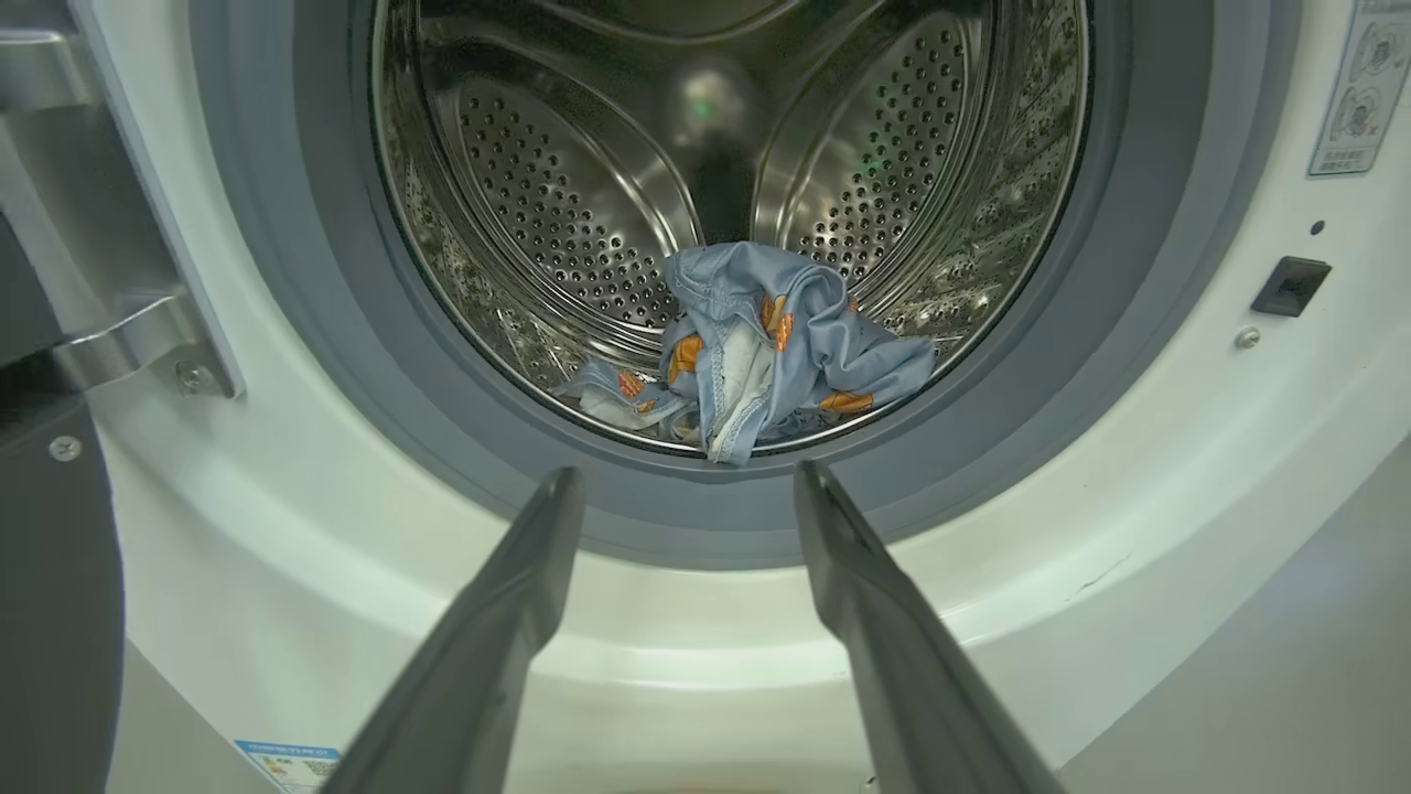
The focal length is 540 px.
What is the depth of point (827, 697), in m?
0.295
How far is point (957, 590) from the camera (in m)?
0.268
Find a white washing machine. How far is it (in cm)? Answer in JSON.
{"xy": [1143, 428], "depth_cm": 21.6}
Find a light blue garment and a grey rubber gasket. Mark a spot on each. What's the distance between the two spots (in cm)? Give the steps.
Light blue garment: pixel (781, 362), depth ≈ 27.7 cm
Grey rubber gasket: pixel (684, 514), depth ≈ 25.6 cm
Gap in the image plane ≈ 8.9 cm
Depth gap = 27.7 - 25.6 = 2.1 cm
Total distance = √(gap in the image plane² + depth gap²) = √(8.9² + 2.1²) = 9.1 cm
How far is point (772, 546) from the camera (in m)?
0.249
